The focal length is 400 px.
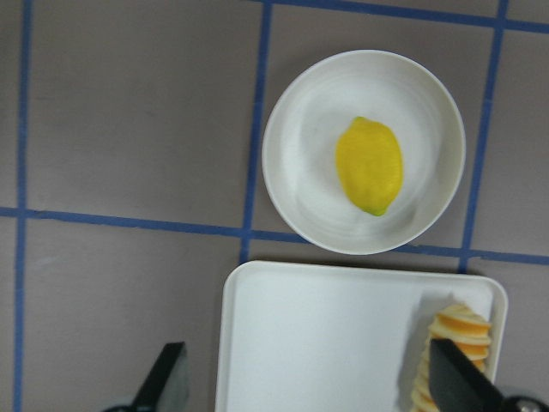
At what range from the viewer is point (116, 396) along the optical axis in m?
0.451

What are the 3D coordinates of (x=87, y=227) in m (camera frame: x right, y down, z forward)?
(-0.201, 0.023, 0.424)

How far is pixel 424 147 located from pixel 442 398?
0.318 meters

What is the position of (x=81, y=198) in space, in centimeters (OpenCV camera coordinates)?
(-20.4, -0.8, 41.9)

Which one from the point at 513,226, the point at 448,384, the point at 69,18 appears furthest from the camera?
the point at 513,226

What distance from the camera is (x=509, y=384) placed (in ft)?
1.486

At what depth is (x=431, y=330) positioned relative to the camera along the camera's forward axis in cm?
42.6

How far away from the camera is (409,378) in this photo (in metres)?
0.449

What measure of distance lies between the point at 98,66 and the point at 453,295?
0.443 meters

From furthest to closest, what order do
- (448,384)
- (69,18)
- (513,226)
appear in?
(513,226)
(69,18)
(448,384)

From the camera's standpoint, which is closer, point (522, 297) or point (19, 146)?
point (19, 146)

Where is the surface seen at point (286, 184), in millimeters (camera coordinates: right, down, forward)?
(10, -22, 408)

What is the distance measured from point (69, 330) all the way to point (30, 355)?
56 millimetres

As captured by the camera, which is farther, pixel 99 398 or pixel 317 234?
pixel 99 398

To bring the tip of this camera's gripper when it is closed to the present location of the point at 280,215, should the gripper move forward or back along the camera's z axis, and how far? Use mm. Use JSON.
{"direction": "forward", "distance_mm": 264}

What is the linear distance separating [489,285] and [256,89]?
325 millimetres

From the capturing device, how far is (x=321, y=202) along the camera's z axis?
0.418 m

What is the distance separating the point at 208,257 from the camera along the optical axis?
0.429m

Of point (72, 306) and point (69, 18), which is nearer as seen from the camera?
point (69, 18)

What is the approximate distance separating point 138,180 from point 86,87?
4.19 inches

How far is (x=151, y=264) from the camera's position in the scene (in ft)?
1.412

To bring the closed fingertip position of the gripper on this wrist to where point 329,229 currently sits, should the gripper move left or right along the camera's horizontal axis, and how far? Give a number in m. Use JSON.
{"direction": "right", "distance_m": 0.044}

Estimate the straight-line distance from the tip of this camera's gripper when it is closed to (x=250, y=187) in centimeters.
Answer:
27.3

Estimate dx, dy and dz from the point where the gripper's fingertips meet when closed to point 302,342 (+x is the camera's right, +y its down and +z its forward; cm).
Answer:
(1.7, 9.3, 28.1)

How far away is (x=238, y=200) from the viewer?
16.58 inches

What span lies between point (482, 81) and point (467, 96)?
0.069ft

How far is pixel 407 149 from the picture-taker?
412 millimetres
